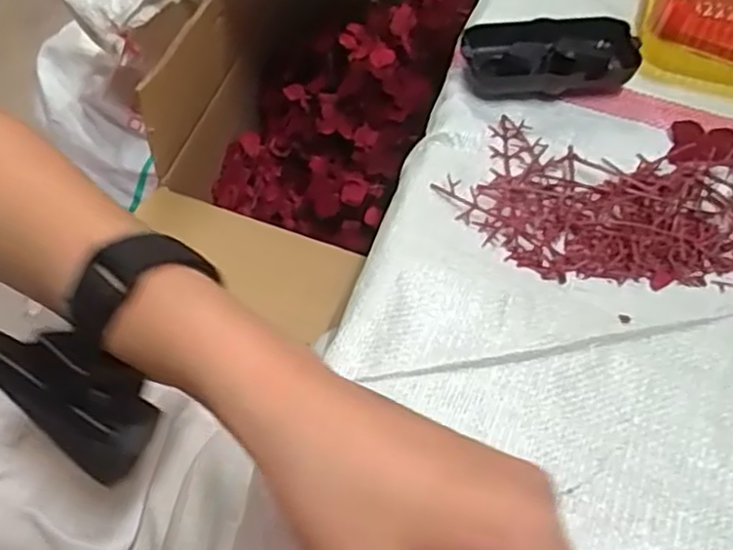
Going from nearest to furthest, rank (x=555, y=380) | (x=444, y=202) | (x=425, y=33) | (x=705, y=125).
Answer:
(x=555, y=380) → (x=444, y=202) → (x=705, y=125) → (x=425, y=33)

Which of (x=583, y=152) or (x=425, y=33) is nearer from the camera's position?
(x=583, y=152)

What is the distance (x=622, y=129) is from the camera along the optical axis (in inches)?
18.78

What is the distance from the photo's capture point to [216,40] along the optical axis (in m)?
0.73

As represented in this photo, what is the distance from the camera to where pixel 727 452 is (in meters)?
0.37

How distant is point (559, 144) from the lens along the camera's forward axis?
18.11 inches

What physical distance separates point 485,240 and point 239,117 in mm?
514

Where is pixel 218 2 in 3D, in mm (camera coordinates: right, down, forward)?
(-144, -266, 690)

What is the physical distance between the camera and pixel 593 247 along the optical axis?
0.42 m

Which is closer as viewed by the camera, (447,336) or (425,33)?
(447,336)

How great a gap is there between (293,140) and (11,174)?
57.6cm

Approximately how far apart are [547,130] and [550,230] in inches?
3.25

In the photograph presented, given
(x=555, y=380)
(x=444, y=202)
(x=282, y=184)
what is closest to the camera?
(x=555, y=380)

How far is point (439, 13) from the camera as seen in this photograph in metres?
0.78

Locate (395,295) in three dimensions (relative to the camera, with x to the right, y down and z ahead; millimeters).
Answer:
(15, 11, 384)

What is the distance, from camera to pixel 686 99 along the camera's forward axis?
49.7 centimetres

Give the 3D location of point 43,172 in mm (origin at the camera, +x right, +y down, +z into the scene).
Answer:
(-134, -43, 288)

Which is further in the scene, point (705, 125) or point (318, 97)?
point (318, 97)

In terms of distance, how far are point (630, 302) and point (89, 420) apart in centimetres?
29.0

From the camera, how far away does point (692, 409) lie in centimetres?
37.9

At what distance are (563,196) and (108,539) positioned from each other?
0.31 m

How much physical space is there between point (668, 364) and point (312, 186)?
1.559 feet

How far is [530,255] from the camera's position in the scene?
41.7cm
